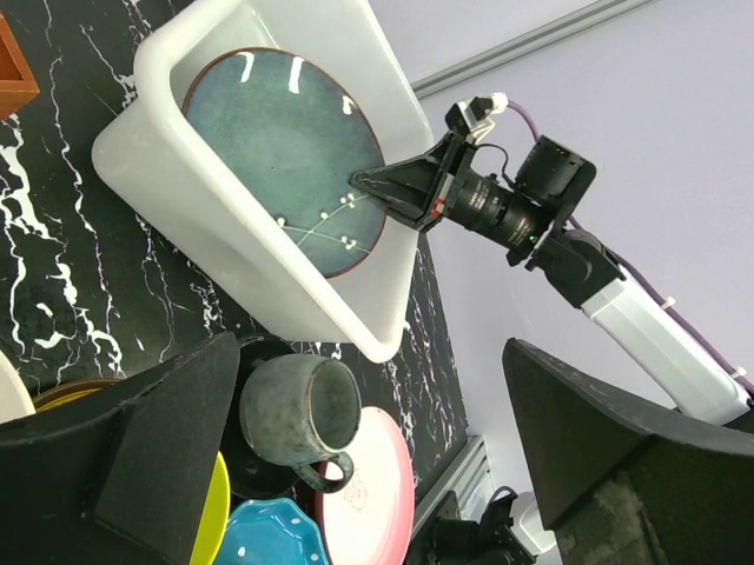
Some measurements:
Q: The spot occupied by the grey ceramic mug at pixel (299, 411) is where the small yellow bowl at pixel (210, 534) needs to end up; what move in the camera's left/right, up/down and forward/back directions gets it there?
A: Right: 2.1 in, then up: 2.8 in, then forward: 1.9 in.
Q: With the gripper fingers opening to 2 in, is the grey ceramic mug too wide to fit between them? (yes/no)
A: Yes.
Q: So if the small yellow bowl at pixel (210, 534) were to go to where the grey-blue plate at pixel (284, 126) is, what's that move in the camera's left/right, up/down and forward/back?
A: Right: 1.1 in, then up: 12.5 in, then forward: 4.5 in.
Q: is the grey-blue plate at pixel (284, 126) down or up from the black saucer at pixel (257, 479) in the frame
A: Up.
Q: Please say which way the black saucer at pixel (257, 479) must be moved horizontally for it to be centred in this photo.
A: Right.
